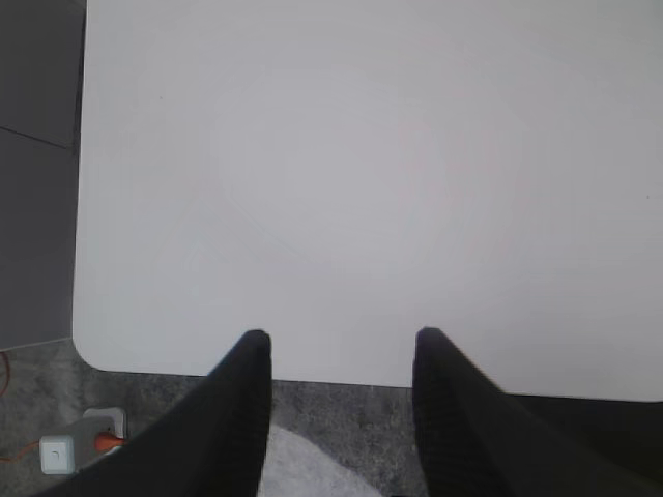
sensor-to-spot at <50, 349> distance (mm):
1280
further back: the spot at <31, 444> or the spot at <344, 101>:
spot at <31, 444>
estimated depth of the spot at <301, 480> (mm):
1129
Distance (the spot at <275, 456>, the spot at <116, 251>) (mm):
912
